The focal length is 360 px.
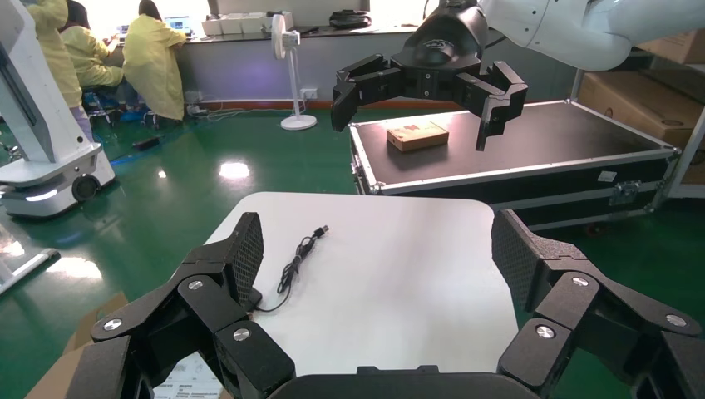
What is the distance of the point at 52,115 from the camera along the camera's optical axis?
2.166 meters

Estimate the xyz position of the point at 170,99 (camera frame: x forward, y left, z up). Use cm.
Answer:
(342.0, 174.5, 99.5)

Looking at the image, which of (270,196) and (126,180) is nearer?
(270,196)

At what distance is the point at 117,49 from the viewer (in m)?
3.676

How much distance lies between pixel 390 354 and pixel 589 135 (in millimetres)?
1722

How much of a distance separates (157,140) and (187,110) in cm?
72.9

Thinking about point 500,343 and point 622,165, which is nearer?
point 500,343

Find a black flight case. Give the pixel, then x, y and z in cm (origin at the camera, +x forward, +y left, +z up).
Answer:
(515, 150), at (159.8, -72.0, 23.9)

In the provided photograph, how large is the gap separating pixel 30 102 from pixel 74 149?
0.366 metres

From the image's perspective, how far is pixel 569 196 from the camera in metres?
1.560

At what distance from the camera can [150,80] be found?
10.710ft

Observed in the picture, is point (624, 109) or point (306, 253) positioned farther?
point (624, 109)

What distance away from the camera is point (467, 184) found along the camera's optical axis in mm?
1419

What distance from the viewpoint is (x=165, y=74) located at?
3299 mm

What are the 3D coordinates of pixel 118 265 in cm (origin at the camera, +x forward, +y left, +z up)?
(181.8, 119.1, -31.3)

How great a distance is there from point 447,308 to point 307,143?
2.656m

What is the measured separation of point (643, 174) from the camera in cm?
155.2

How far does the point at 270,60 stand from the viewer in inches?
138.66
